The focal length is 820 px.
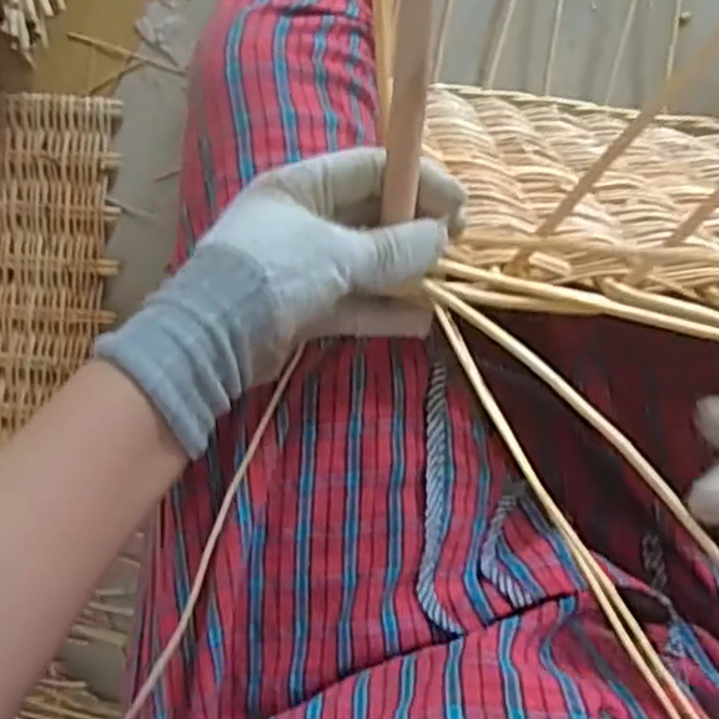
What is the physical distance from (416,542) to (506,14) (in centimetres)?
53.8

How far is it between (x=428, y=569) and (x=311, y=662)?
7.4 cm

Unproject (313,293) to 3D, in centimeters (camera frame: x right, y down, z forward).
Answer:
(-2.1, -2.7, 33.4)

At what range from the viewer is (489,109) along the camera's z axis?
0.702 metres

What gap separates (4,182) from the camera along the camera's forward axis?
723 mm

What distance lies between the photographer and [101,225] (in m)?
0.737

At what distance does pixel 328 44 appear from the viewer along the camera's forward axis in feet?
1.424

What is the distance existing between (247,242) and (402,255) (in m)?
0.075

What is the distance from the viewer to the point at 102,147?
2.377 feet

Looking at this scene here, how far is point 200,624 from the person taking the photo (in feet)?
1.273

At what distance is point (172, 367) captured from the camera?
1.019 ft

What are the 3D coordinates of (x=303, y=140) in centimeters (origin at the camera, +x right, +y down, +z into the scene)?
(-3.0, -11.1, 41.3)

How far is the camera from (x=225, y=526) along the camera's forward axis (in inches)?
15.46

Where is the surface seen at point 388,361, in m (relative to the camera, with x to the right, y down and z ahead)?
(0.012, 0.001, 0.426)

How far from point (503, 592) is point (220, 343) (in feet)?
0.641

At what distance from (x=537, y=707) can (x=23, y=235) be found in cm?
59.7

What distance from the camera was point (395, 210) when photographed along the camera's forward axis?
380mm
